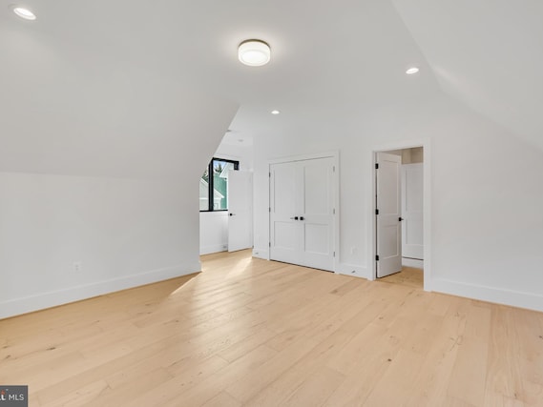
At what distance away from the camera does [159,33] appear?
205cm

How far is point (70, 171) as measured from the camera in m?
3.13

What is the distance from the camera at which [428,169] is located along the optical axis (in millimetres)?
3493

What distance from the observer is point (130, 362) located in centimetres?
197

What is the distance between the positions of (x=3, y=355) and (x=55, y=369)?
0.60 m

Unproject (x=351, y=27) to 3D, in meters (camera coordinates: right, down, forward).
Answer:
(0.61, -1.35, 2.02)

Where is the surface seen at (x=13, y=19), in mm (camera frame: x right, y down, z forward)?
(-1824, -1303, 1829)

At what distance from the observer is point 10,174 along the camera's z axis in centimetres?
278

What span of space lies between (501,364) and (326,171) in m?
3.14

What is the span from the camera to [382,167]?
13.5ft

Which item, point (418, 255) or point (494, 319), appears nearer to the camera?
point (494, 319)

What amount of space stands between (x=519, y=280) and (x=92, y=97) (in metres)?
4.94

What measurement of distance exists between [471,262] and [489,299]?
44 centimetres

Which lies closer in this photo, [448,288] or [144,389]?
[144,389]

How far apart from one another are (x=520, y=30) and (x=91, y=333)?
3592 mm

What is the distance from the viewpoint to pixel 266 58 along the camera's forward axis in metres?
2.27

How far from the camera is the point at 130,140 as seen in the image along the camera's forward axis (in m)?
3.23

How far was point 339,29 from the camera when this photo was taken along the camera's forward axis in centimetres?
204

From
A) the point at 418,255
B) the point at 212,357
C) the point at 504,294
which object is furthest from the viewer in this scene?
the point at 418,255

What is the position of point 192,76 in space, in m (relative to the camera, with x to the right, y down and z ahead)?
(-0.85, -1.36, 2.79)

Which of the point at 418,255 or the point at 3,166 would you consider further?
the point at 418,255

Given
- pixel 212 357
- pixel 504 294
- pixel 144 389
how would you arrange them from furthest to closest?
pixel 504 294
pixel 212 357
pixel 144 389

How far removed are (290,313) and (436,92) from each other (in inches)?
126
